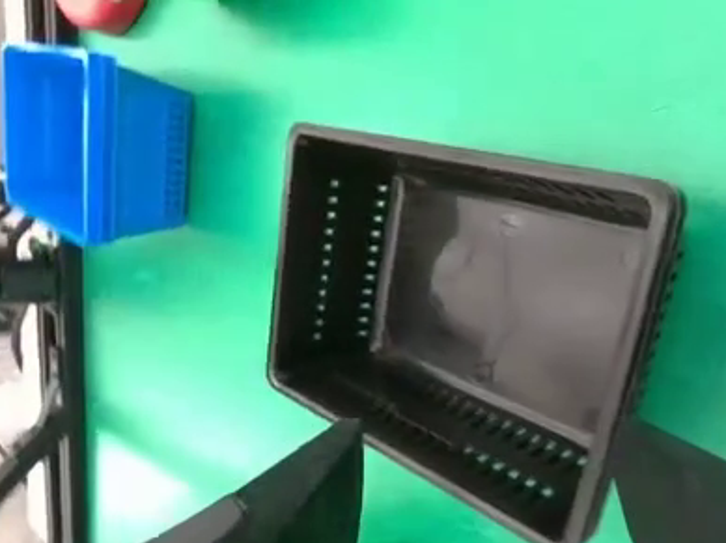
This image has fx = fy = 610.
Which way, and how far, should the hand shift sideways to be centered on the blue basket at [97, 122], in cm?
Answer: left 20.5 centimetres
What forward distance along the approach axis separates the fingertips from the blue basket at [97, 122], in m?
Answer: around 0.277 metres
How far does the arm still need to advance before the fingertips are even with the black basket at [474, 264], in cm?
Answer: around 16.2 centimetres
